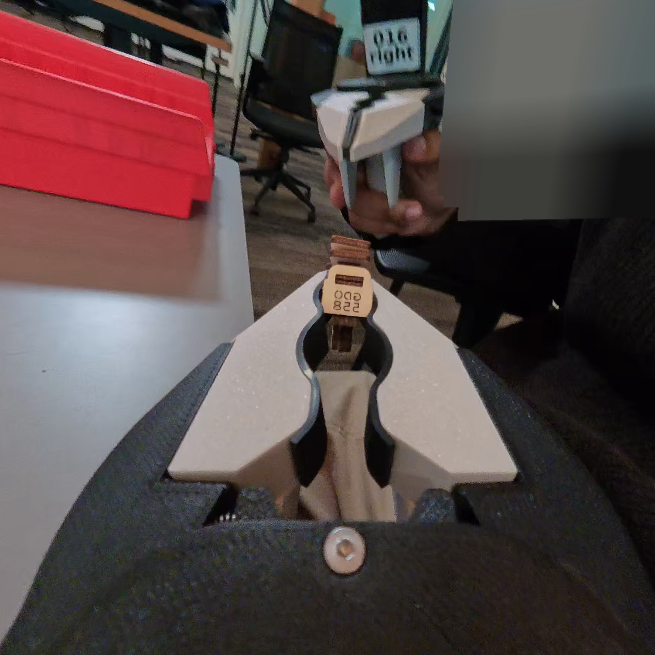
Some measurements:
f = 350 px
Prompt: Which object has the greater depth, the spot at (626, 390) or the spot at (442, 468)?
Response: The spot at (626, 390)

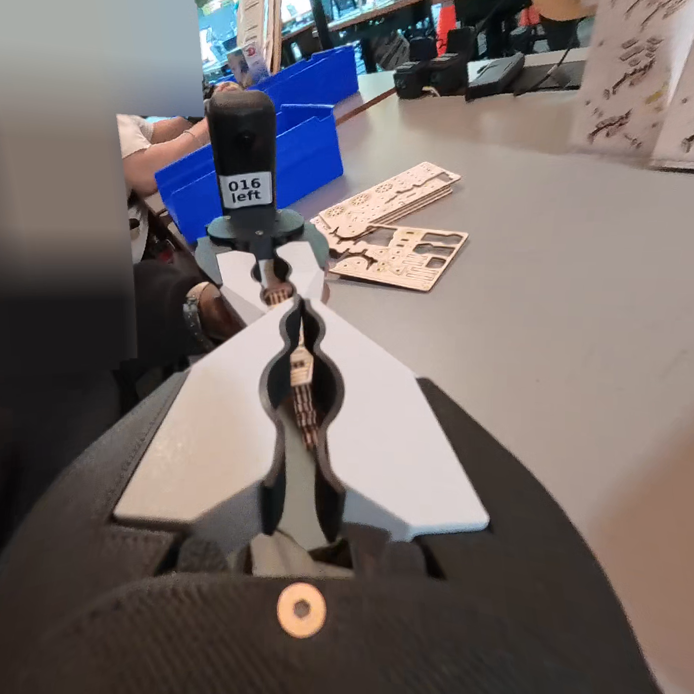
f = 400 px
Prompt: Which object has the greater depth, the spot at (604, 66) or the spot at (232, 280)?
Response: The spot at (604, 66)

